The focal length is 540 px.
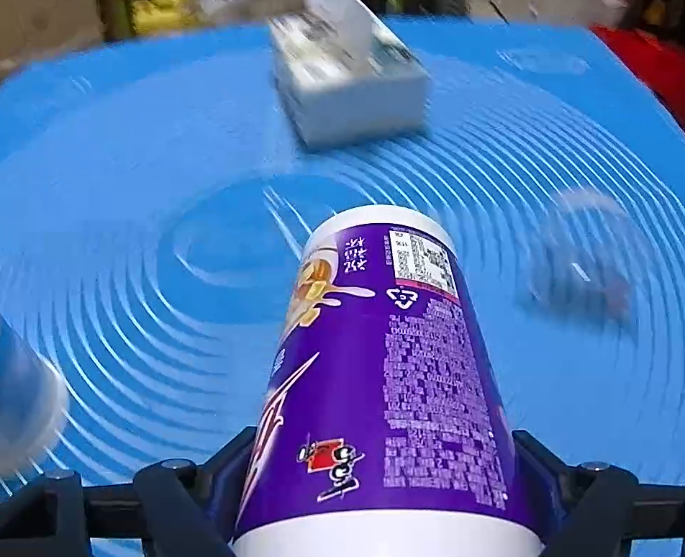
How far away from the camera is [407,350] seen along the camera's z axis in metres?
0.116

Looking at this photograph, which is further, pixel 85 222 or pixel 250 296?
pixel 85 222

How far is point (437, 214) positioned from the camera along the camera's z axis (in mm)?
308

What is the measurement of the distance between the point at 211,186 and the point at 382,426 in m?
0.272

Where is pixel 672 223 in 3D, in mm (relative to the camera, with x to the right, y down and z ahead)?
(212, -39, 300)

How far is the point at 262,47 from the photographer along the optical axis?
48.6 cm

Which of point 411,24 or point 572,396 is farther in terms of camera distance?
point 411,24

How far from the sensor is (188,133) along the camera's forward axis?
0.386 meters

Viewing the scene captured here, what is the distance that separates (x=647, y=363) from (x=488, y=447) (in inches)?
7.07

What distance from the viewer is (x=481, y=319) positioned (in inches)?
10.08

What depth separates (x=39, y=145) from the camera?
1.310ft

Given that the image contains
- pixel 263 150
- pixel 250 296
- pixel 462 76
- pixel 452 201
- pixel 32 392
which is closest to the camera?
pixel 32 392

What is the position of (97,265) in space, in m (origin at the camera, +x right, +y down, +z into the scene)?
(-0.145, -0.009, 0.295)

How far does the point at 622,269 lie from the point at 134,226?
291mm

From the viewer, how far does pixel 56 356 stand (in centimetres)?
25.2

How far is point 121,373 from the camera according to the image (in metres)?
0.244

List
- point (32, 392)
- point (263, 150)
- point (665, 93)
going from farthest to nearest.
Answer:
point (665, 93)
point (263, 150)
point (32, 392)

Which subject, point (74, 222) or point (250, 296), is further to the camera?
point (74, 222)

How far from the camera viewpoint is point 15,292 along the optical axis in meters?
0.285

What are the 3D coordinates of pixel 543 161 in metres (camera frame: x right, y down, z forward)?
(0.137, -0.082, 0.346)

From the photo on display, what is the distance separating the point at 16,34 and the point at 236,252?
0.902m

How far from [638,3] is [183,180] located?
44.95 inches

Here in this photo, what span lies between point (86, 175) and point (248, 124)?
12.7cm
